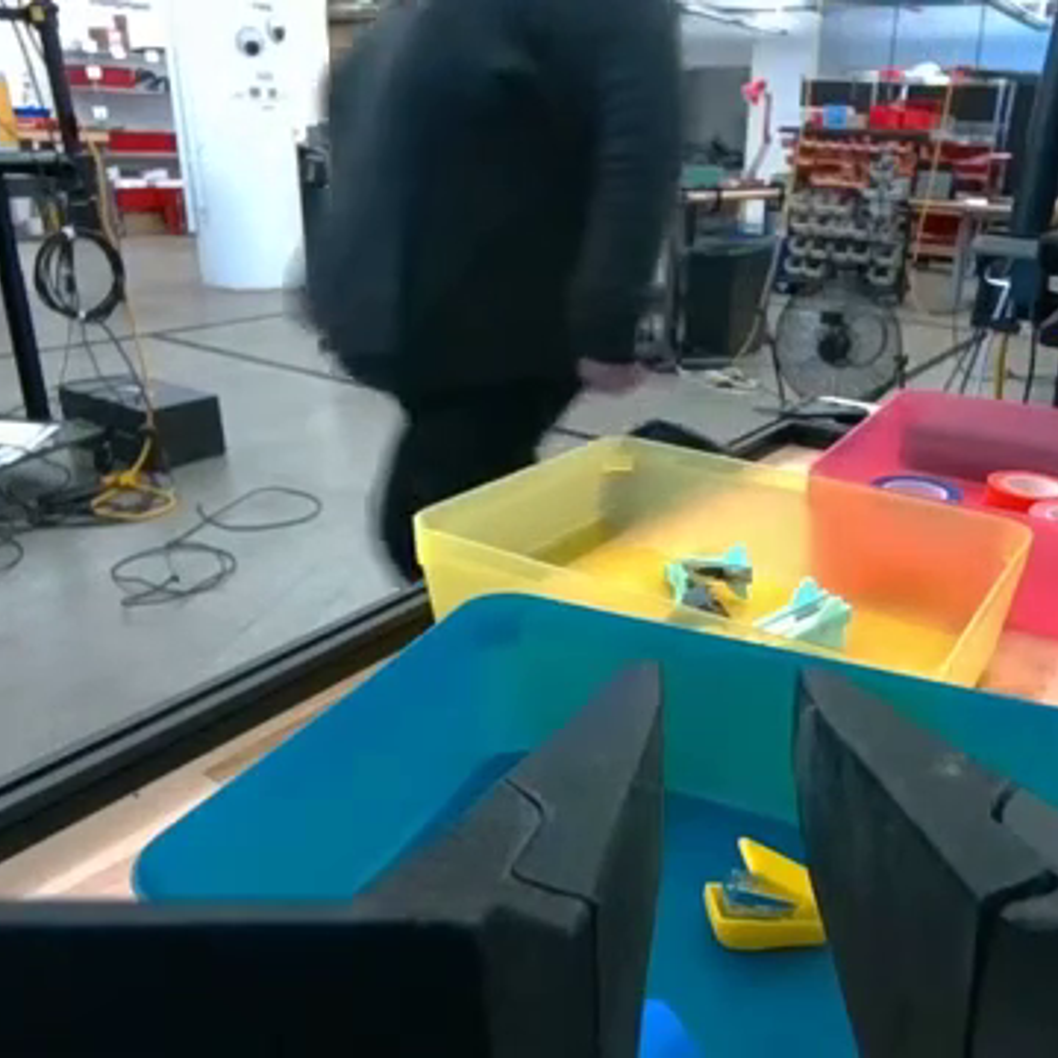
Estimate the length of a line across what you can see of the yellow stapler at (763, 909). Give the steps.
Actual size: about 3.5 cm
Edge pixels: (756, 840), (767, 948)
Size in pixels = sqrt((767 - 756)^2 + (948 - 840)^2) = 109 px
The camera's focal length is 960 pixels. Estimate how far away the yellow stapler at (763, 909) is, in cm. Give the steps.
Distance from the camera = focal length * actual size / size in pixels = 960 * 3.5 / 109 = 30.8 cm
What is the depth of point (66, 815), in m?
0.353
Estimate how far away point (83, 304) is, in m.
3.322
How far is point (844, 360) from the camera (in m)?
4.467
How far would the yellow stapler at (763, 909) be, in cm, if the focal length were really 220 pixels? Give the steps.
Distance from the camera = focal length * actual size / size in pixels = 220 * 3.5 / 109 = 7.1 cm
